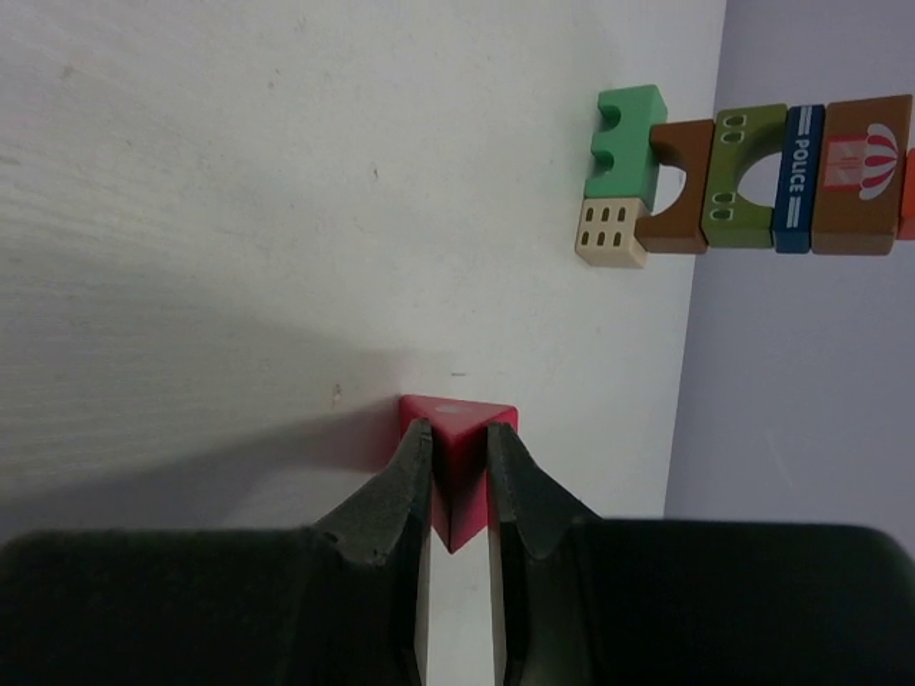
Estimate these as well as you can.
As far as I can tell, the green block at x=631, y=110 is 27 centimeters from the camera.
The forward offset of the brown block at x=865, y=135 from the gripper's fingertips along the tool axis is 13 centimeters.
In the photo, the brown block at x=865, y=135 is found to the right of the gripper.
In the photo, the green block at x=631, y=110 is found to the right of the gripper.
